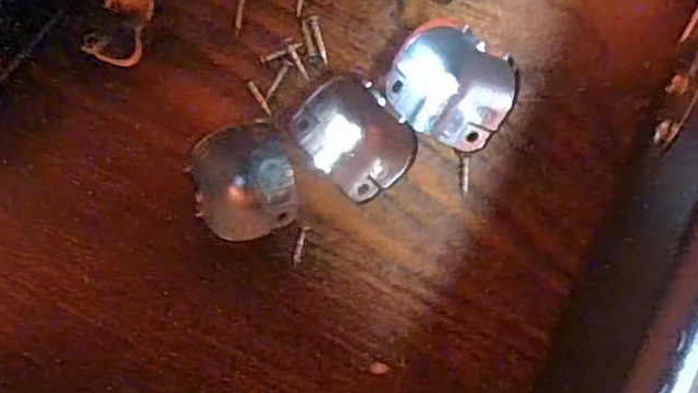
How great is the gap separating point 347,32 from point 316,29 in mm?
10

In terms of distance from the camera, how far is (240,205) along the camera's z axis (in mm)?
216

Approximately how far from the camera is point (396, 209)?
0.721 ft

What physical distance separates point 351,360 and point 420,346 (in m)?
0.02

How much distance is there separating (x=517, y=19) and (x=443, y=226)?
2.66 inches

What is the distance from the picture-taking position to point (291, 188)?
221 millimetres

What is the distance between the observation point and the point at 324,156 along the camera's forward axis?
218 mm

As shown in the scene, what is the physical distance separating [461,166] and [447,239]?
0.90 inches

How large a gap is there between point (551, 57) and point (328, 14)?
71 mm

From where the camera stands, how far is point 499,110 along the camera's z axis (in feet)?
0.68

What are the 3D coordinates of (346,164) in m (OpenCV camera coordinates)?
(-0.001, -0.010, 0.218)

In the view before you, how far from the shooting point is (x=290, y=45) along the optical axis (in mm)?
226

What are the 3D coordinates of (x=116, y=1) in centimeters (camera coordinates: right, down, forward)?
(-7.7, -6.5, 22.9)

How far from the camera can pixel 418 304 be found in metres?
0.22

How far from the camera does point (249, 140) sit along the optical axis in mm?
222

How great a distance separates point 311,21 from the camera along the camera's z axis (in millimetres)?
227

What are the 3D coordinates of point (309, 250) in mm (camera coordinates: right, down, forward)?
(-13, 17, 220)

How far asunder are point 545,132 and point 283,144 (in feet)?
0.27
